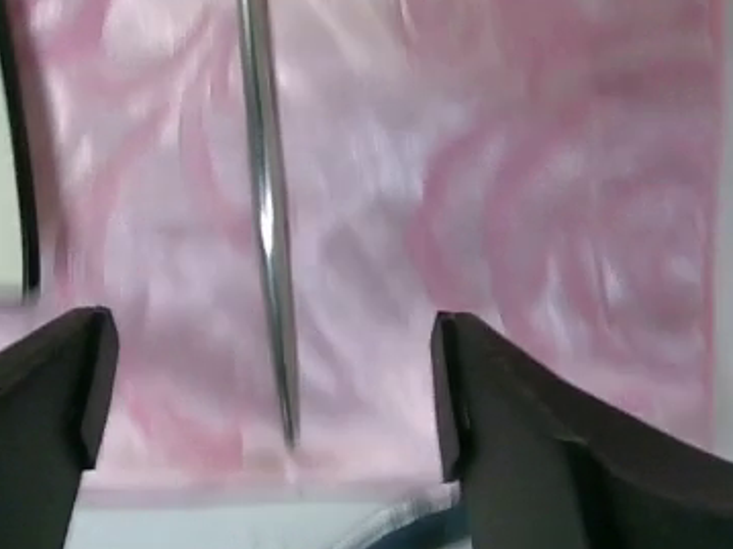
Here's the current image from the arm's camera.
<question>How far must the end effector move forward until its tips are level with the spoon @ (254, 47) in centimetres? Reply in plain English.</question>
<answer>8.4cm in the pointing direction.</answer>
<question>How far laterally do the gripper fingers have to travel to be aligned with the spoon @ (254, 47) in centimetres? Reply in plain English.</question>
<answer>Something like 0.7cm to the left.</answer>
